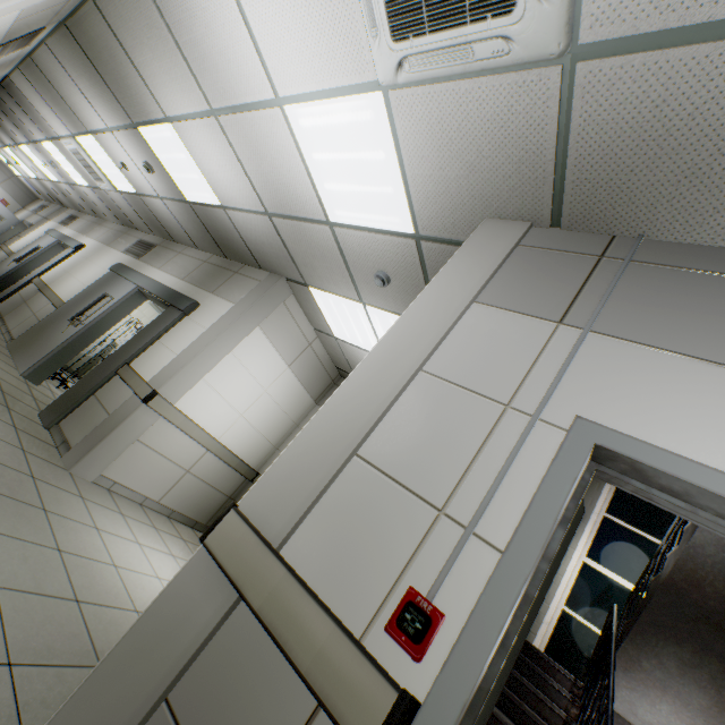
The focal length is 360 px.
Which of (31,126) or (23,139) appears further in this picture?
(23,139)

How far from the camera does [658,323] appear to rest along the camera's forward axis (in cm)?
149

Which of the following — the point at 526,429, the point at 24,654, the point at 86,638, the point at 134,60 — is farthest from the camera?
the point at 134,60

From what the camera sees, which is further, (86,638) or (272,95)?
(272,95)

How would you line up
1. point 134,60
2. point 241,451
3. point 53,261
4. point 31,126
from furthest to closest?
point 53,261 > point 31,126 > point 241,451 > point 134,60

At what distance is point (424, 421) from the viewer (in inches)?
60.5

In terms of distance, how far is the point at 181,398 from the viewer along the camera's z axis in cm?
451

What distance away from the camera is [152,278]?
639 cm

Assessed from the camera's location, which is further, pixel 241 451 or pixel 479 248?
pixel 241 451

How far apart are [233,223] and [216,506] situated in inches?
163

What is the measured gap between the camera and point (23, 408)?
4402mm

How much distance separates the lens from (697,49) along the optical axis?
126 centimetres

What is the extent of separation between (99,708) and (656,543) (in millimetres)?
7772

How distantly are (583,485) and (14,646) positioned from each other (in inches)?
104

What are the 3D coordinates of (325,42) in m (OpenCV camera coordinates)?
(-0.21, -1.86, 2.11)

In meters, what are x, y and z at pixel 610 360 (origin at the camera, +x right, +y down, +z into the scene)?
(0.99, -0.01, 1.45)

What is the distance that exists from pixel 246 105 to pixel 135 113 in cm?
229

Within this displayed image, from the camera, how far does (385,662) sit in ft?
3.51

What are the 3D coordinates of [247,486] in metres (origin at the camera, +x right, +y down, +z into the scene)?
(-1.84, 1.98, 5.79)

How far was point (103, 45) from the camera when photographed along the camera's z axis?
11.9 feet

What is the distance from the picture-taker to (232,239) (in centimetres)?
516

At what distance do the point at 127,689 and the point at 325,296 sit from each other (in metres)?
3.90

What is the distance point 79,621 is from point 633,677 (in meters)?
4.69
